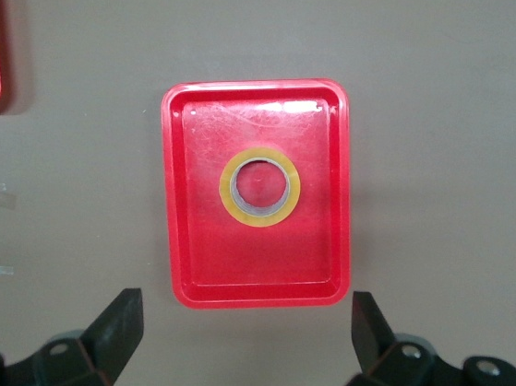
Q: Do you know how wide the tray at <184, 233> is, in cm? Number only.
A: 26.6
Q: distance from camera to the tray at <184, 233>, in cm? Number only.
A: 53.8
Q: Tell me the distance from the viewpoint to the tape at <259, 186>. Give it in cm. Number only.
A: 54.5
